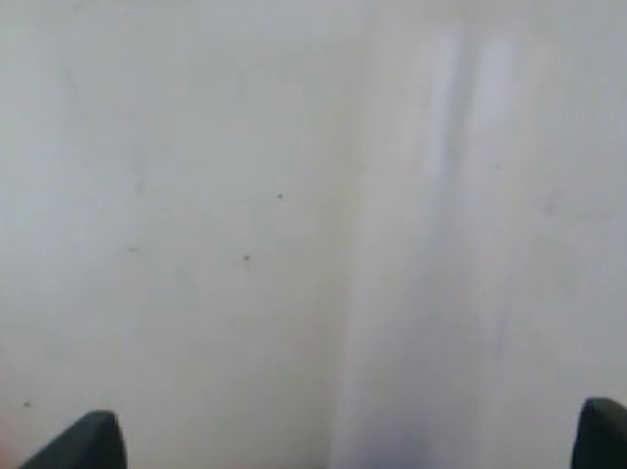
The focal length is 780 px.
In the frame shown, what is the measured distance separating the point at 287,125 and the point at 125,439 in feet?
0.222

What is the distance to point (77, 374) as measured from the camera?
151 millimetres

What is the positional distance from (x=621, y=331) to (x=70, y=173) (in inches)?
4.15

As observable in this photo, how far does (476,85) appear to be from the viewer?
0.457 ft

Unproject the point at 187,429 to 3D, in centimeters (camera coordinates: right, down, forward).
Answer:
(-2.4, 3.8, 15.2)

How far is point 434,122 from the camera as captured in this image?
0.141 metres

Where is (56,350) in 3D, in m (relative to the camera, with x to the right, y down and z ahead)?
(-0.048, 0.022, 0.150)

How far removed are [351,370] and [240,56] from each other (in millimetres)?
61

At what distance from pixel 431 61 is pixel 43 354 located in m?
0.090

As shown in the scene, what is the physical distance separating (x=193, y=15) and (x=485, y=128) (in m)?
0.055

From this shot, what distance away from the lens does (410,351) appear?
0.148 meters

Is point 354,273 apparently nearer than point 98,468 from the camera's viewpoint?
No

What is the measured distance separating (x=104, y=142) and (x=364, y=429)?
0.237ft

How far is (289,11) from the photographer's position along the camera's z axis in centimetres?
13.8

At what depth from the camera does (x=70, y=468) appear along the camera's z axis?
9.8cm

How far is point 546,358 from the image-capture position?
0.147m

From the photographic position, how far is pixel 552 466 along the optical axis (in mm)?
151

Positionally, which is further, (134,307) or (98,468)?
(134,307)

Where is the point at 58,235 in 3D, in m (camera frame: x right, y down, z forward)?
(-0.046, 0.000, 0.146)

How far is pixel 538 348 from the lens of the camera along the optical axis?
0.147m
